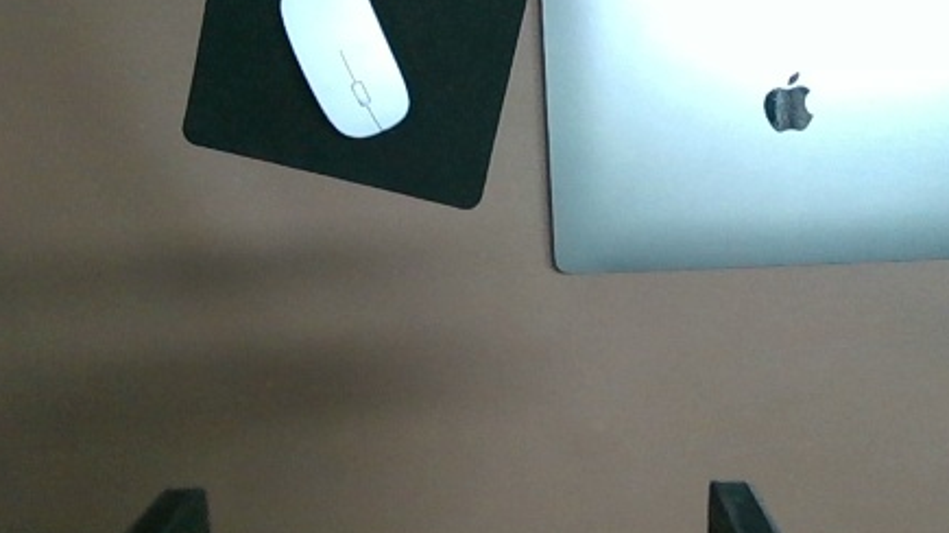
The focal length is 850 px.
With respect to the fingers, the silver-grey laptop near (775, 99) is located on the right.
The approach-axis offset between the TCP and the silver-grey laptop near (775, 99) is 38.2 cm.
